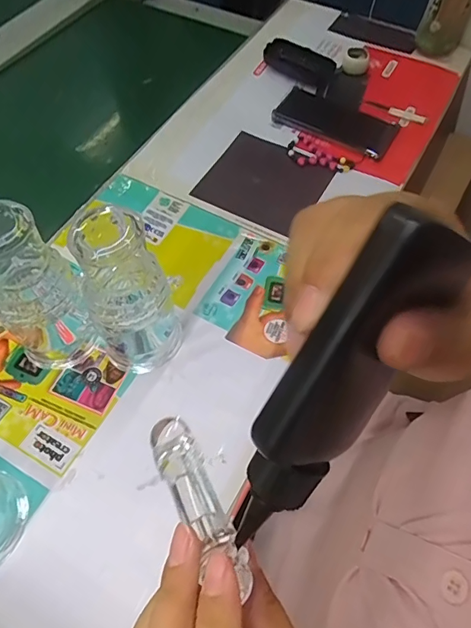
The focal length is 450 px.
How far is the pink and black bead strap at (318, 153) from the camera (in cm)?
60.9
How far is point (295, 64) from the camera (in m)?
0.680
